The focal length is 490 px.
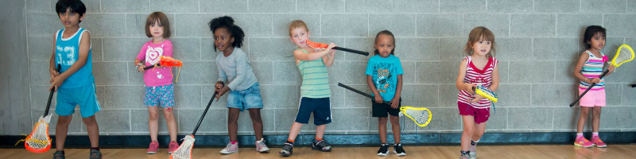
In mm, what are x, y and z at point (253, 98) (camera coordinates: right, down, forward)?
(-526, 158, 3986)

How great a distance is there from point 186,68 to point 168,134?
61 centimetres

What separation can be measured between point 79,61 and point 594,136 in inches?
166

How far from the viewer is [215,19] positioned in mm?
3967

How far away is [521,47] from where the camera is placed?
4.27 m

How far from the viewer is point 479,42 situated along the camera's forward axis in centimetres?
355

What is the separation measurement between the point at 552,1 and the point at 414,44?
1248 mm

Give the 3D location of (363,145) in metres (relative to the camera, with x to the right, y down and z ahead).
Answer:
(0.40, 0.58, 4.31)

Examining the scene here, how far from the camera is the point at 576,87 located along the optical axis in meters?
4.33

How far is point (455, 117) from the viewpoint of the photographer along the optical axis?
432 centimetres

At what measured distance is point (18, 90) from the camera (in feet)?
13.9

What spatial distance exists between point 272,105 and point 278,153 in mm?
452

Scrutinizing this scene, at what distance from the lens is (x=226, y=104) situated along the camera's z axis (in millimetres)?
4043

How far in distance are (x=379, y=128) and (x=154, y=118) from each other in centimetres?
187

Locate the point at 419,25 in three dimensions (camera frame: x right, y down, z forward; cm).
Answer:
(87, -46, 420)

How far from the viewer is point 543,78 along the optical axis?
14.2 feet

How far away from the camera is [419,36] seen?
421cm

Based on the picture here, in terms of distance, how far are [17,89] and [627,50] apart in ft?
17.0
